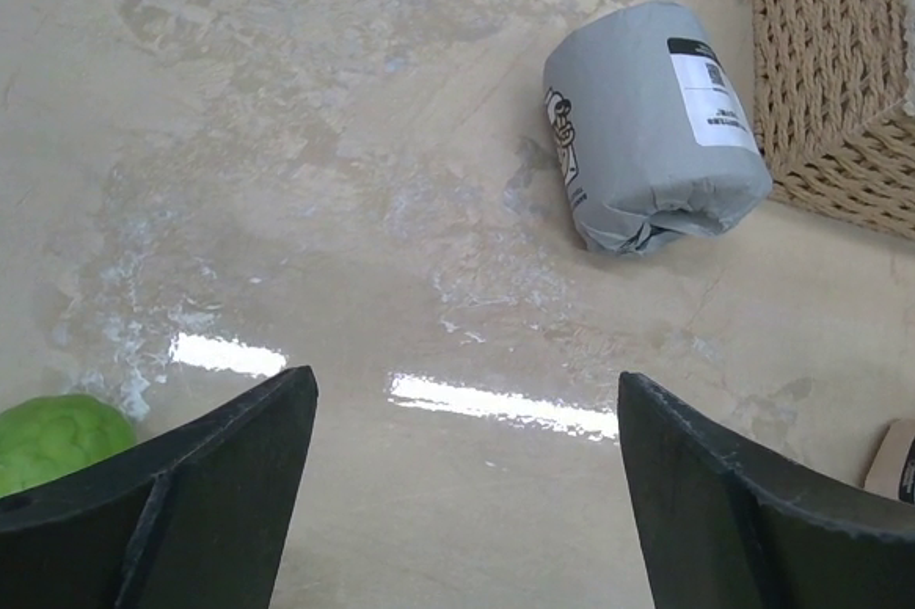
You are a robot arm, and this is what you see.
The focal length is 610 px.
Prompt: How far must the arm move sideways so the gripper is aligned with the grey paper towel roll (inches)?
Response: Right by 3.8 in

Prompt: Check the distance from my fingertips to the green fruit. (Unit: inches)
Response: 8.1 in

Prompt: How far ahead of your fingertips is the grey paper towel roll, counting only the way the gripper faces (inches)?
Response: 7.3 in

